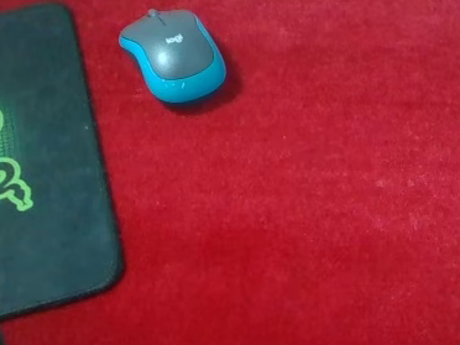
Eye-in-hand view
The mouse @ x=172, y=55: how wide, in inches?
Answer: Best guess: 1.9 inches.
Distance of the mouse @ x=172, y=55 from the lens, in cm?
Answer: It's roughly 45.2 centimeters from the lens.
